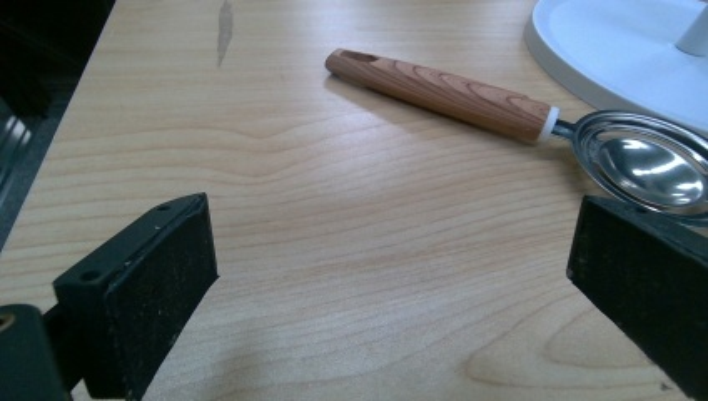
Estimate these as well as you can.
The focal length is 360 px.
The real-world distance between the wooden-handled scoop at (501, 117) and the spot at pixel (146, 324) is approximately 16.3 cm.
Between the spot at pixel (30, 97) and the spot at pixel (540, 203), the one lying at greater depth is the spot at pixel (30, 97).
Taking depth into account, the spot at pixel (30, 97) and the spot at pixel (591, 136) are 139.0 cm apart.
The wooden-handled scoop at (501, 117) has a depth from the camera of 17.1 cm.
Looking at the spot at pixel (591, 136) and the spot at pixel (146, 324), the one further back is the spot at pixel (591, 136).
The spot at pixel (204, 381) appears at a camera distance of 10.4 cm.
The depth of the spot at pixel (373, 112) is 18.9 cm.
